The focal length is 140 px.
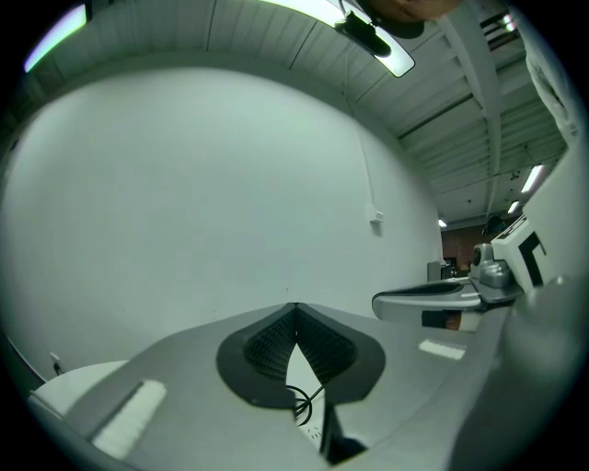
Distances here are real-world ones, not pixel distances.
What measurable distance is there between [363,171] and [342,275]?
630mm

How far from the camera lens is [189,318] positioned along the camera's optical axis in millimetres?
323

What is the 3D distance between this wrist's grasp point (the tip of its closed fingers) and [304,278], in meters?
0.40

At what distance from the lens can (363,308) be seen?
590mm

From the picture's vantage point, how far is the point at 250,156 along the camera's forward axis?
0.48 m

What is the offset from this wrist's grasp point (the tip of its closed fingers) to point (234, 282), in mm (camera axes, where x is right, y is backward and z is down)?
(-194, -291, 98)

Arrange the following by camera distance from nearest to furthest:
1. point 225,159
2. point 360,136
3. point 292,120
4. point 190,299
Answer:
point 190,299
point 225,159
point 292,120
point 360,136

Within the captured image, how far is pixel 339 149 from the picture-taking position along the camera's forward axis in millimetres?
694

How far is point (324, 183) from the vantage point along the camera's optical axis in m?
0.60

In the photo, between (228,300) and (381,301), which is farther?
(228,300)

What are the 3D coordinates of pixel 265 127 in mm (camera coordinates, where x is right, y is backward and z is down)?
(-128, -531, -487)

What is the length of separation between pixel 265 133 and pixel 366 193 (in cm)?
61.2

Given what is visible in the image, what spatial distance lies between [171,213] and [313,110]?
0.92 m

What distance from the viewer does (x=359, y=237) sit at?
63.9cm

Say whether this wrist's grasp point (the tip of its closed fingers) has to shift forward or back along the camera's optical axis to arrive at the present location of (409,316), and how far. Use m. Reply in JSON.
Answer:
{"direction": "back", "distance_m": 0.030}

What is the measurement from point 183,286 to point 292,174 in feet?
1.83

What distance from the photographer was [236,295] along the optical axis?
39.6 cm

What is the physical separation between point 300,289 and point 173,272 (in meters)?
0.42

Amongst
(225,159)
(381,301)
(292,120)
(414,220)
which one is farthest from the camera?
(414,220)

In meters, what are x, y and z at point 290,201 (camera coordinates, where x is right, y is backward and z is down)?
(-0.013, -0.521, -0.125)

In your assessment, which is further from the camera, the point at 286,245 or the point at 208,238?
the point at 286,245

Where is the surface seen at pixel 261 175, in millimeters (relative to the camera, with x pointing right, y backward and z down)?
(-120, -491, -223)

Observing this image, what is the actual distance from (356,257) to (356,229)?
0.13 meters

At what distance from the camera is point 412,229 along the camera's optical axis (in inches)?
36.36

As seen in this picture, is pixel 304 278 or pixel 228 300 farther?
pixel 304 278

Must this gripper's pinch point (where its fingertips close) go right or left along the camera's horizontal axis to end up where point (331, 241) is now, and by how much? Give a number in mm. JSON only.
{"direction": "right", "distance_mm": 151}

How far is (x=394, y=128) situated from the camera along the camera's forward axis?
46.33 inches
